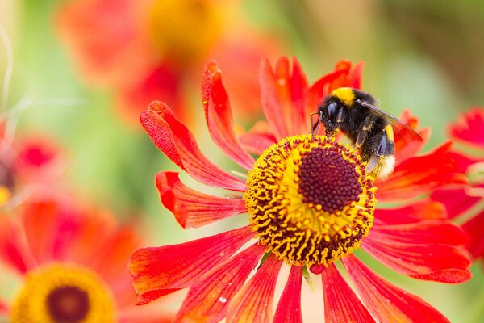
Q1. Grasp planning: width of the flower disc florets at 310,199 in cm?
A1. 2 cm

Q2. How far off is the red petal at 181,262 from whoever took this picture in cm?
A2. 15 cm

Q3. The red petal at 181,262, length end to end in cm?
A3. 2 cm

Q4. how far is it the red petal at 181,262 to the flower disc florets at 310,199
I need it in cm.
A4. 2 cm

